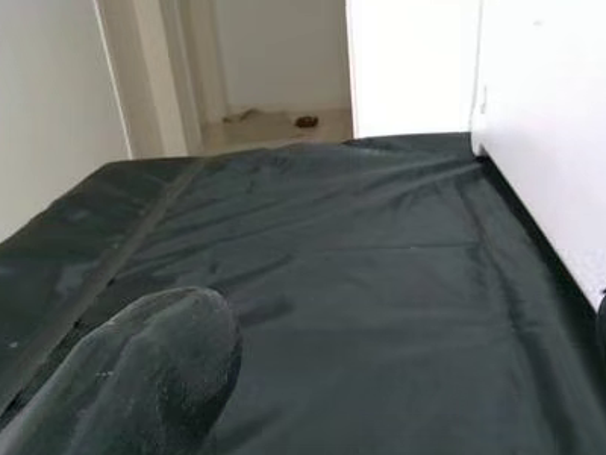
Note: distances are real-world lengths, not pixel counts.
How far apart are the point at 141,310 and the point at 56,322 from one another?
1.073ft

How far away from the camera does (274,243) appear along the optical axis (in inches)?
18.64

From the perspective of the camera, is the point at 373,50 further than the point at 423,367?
Yes

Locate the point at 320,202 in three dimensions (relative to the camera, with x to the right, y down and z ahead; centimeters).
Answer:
(1.6, -2.2, 54.9)

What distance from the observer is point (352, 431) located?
0.26 metres

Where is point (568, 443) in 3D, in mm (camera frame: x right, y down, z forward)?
(109, 88, 237)

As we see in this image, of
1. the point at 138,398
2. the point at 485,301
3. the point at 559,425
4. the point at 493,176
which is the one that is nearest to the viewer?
the point at 138,398

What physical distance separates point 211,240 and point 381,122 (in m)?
0.31

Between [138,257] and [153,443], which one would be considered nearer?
[153,443]

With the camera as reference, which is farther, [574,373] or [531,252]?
[531,252]

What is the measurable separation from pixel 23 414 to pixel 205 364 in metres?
0.03

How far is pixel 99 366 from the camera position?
0.232ft

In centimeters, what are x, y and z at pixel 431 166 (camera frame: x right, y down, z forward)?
(13.1, -6.2, 62.3)

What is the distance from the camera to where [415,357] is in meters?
0.31

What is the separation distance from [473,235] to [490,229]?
0.063 feet

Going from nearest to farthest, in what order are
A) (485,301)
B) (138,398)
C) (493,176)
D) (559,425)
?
(138,398) → (559,425) → (485,301) → (493,176)

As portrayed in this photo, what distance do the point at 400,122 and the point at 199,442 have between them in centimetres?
65.0

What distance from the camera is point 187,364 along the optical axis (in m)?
0.08

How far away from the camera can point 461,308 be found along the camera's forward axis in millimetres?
355

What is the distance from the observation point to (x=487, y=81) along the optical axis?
1.882 feet

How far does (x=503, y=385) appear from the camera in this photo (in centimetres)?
28.0

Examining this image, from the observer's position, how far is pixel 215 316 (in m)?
0.10

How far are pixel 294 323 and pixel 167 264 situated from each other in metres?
0.13
